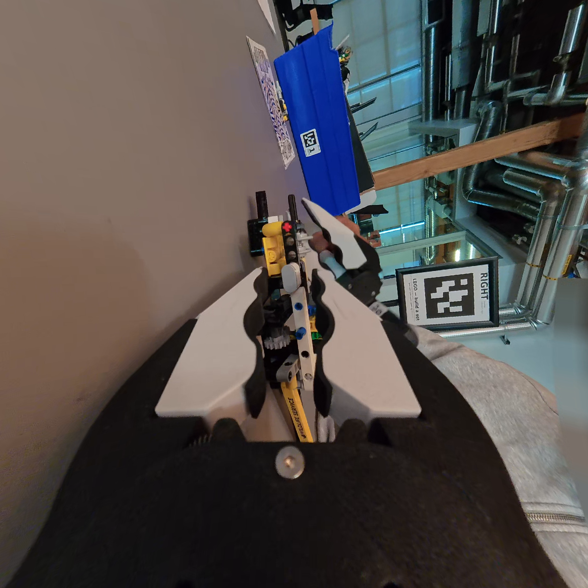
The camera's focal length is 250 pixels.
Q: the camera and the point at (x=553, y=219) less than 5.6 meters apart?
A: Yes
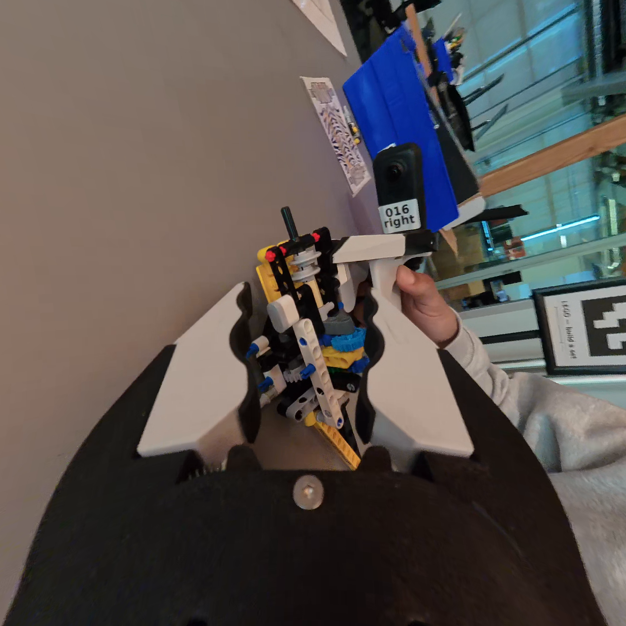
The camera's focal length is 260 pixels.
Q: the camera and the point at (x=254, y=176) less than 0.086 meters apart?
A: No
